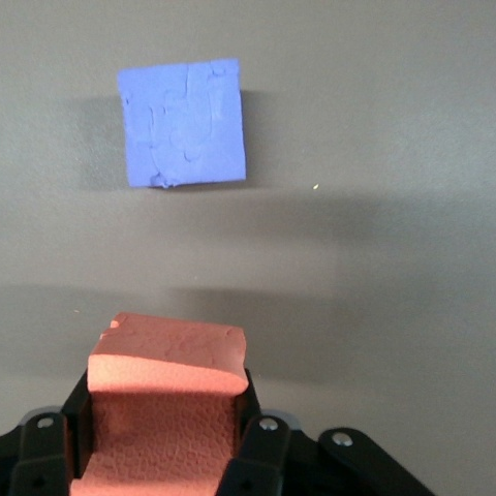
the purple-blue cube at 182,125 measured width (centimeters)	6.0
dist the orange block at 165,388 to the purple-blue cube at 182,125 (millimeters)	128
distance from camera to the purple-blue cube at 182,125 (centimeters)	20.3
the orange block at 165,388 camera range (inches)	5.6
